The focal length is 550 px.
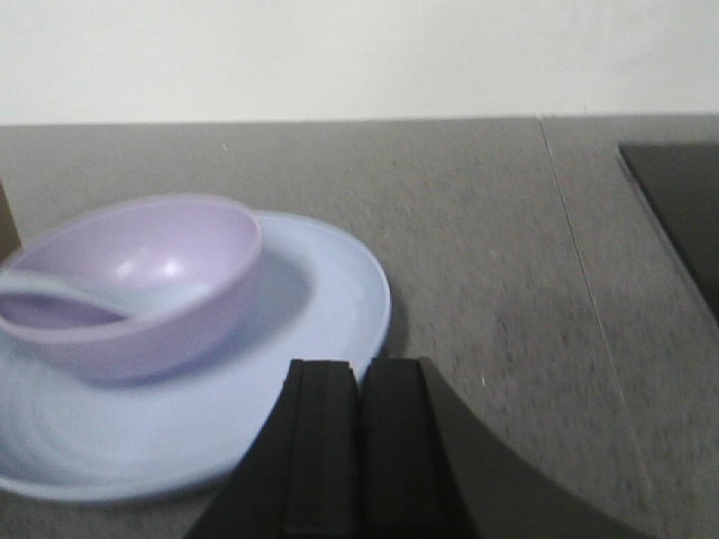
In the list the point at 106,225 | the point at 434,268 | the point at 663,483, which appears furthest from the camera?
the point at 434,268

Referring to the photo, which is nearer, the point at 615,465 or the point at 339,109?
the point at 615,465

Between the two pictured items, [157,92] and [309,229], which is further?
[157,92]

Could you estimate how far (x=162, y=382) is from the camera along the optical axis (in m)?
0.282

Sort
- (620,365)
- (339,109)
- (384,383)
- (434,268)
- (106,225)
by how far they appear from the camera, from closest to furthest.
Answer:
(384,383) < (620,365) < (106,225) < (434,268) < (339,109)

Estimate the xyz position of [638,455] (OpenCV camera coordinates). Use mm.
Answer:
(117, 85, 235)

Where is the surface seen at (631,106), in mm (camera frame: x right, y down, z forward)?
(289, -154, 593)

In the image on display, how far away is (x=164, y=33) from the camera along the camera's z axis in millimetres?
642

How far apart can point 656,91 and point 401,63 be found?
0.266 metres

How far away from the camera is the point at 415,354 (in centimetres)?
29.5

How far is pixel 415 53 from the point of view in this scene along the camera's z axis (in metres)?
0.602

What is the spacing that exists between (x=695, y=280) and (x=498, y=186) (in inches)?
6.86

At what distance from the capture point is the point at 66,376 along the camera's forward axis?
11.30 inches

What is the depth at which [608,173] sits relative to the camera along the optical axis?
1.568 feet

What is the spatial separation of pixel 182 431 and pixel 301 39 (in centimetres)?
48.2

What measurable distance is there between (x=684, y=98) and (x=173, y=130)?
0.563m

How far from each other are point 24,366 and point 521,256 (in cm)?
30.2

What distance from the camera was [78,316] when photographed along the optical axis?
0.302 meters

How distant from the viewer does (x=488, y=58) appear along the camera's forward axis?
591 mm

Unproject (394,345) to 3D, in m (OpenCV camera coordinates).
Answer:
(0.020, 0.051, 0.304)

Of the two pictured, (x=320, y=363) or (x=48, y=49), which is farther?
(x=48, y=49)

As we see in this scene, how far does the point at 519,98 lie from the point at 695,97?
175mm

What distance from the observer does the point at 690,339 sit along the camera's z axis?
29.5cm
